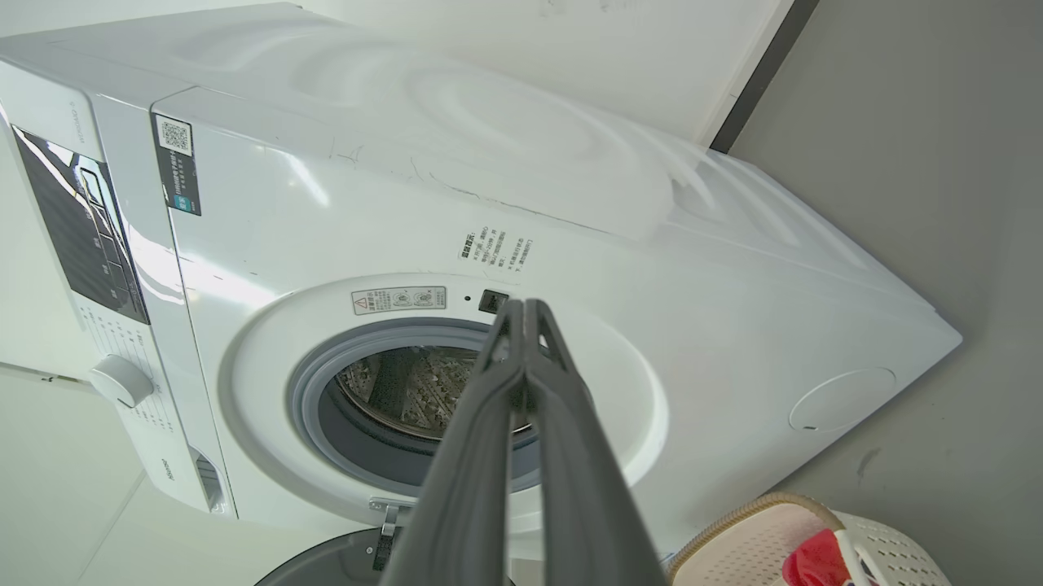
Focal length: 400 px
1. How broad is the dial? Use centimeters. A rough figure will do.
5
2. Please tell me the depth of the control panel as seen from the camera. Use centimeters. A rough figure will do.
29
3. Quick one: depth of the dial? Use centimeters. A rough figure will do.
37
